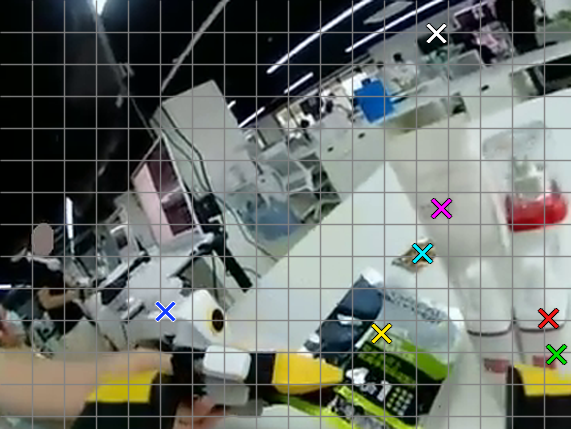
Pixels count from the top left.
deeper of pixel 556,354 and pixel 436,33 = pixel 436,33
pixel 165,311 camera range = 10.7 inches
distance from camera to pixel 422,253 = 16.3 inches
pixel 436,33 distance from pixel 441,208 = 216.4 inches
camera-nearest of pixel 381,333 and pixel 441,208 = pixel 441,208
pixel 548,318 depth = 4.5 inches
